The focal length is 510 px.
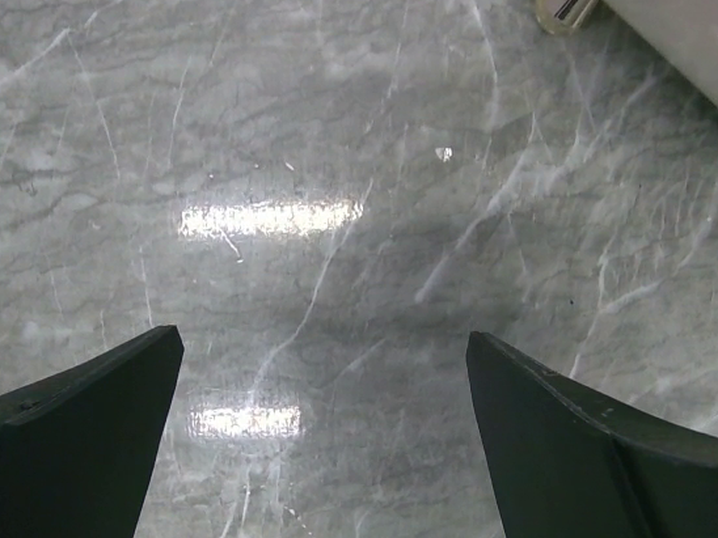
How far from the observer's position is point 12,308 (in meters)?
0.231

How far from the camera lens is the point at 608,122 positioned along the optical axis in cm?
23.1

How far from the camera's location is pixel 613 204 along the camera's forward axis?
232 millimetres

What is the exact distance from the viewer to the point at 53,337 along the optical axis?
0.760 ft

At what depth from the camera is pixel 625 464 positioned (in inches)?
2.67

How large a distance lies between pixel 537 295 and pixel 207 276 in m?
0.150

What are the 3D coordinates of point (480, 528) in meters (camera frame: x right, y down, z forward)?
(0.057, 0.122, 0.239)

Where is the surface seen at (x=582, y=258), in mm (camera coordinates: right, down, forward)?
(101, -5, 233)

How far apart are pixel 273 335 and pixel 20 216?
0.128m

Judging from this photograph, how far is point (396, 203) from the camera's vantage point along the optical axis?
0.231 m

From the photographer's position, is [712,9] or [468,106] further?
[468,106]

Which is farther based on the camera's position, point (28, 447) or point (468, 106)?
point (468, 106)

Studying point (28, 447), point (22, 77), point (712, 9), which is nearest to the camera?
point (28, 447)

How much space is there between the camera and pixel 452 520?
0.239 metres

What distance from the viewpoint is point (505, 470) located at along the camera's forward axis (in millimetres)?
116

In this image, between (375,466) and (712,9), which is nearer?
(712,9)

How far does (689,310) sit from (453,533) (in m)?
0.149

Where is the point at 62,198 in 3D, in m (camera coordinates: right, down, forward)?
(-0.135, -0.032, 0.228)

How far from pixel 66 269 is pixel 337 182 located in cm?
13.1

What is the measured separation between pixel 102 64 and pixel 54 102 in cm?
2.8

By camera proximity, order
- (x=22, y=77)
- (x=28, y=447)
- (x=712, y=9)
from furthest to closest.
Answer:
(x=22, y=77) → (x=712, y=9) → (x=28, y=447)

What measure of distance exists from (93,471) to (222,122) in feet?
0.551

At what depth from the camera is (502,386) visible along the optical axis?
11.9 cm
